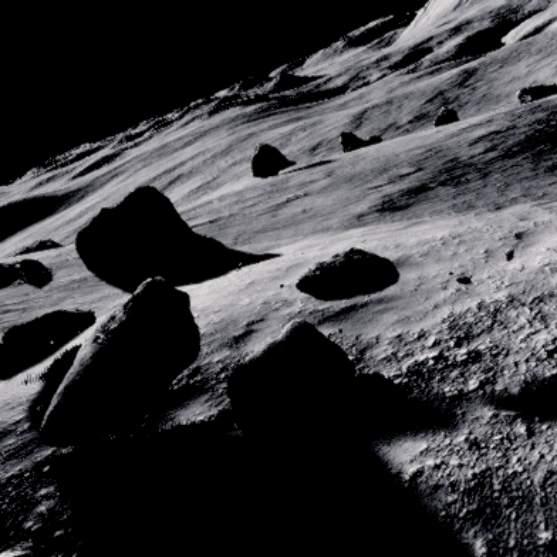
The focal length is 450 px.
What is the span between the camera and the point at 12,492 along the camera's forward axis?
432 centimetres

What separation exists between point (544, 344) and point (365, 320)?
2.29 metres

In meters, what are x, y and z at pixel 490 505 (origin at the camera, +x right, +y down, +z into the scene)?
(1.23, 1.31, 2.46)

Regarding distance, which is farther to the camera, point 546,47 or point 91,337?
point 546,47

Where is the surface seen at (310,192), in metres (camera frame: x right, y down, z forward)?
(1.47, -3.70, 19.62)

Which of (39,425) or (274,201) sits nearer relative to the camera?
(39,425)

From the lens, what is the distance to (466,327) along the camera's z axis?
15.0 ft

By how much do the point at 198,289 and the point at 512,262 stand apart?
5.80 meters

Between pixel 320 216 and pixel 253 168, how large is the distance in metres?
18.0

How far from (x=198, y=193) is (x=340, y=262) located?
74020 millimetres

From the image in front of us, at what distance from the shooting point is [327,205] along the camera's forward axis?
16.4 m

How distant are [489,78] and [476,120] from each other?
50156mm

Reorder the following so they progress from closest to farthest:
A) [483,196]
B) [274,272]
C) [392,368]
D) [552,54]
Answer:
[392,368] < [274,272] < [483,196] < [552,54]

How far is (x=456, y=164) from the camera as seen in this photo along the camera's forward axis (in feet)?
55.9

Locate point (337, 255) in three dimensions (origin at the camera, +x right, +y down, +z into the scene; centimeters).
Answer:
(69, -27, 515)

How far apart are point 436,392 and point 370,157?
69.9ft

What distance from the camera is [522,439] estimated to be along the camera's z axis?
9.01 ft

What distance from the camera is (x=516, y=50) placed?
239ft

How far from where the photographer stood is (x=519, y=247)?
6668mm

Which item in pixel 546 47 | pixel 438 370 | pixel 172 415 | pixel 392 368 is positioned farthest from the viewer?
pixel 546 47

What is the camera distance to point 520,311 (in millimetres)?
4527

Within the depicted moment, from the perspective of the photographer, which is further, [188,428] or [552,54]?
[552,54]

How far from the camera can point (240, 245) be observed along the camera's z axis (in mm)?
14188
